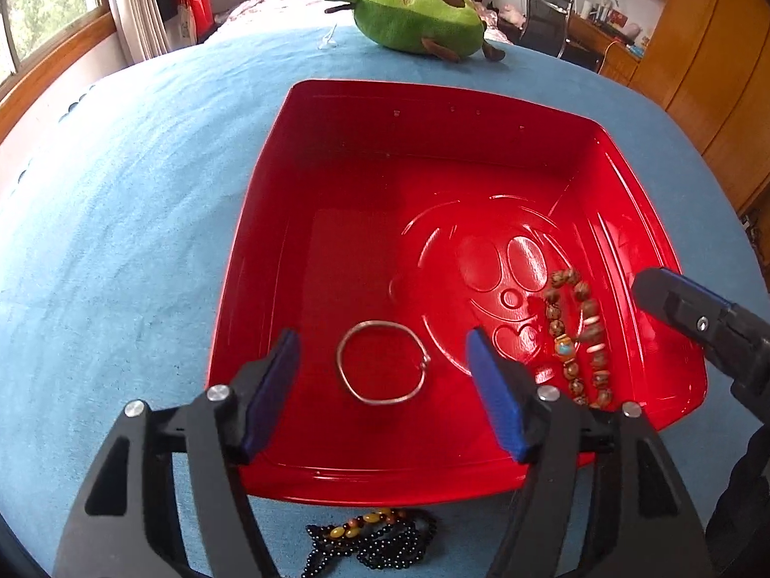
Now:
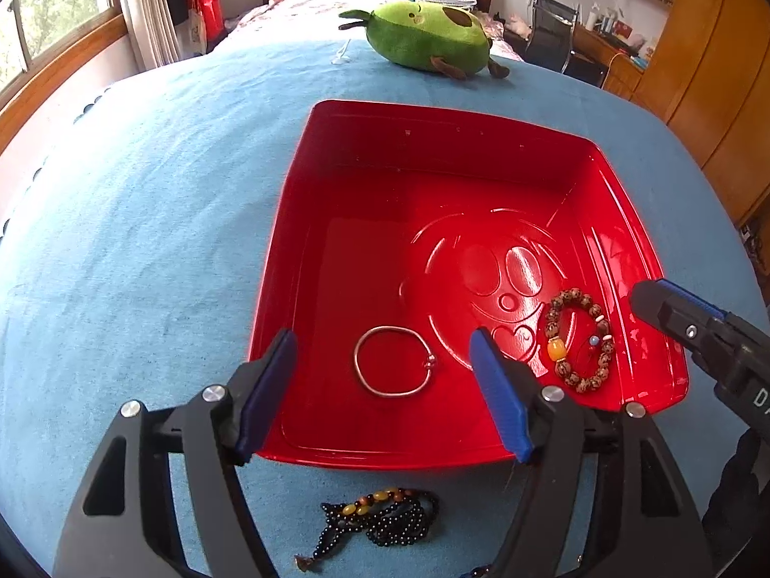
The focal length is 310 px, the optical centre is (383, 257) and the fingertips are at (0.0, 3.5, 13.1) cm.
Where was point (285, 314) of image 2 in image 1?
[261, 316]
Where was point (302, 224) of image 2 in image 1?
[279, 216]
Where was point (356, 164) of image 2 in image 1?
[341, 150]
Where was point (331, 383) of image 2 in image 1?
[314, 391]
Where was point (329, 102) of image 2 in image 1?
[309, 82]
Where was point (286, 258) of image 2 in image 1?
[259, 254]
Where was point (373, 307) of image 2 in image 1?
[361, 306]
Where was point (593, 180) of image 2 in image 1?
[598, 164]
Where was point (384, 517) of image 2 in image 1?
[376, 540]
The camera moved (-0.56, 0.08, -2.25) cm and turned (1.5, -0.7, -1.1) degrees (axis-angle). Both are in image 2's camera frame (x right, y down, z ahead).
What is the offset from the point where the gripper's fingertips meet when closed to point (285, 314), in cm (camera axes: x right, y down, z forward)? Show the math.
In image 1: (261, 316)
Lens distortion: too large to triangulate
Depth ~ 16.4 cm
Right of the camera ~ -5.4 cm
Down from the camera ~ 3.1 cm
From the fingertips = (right, down, depth) - fingertips = (-5.4, 3.1, 16.4) - (0.0, 3.5, 13.1) = (-5.4, -0.4, 3.3) cm
Between the fingers? no
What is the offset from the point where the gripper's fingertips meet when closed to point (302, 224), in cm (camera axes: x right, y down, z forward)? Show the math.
In image 1: (279, 216)
Lens distortion: too large to triangulate
Depth ~ 20.1 cm
Right of the camera ~ -5.4 cm
Down from the camera ~ -2.2 cm
From the fingertips = (right, down, depth) - fingertips = (-5.4, -2.2, 20.1) - (0.0, 3.5, 13.1) = (-5.4, -5.7, 7.0) cm
Between the fingers? no
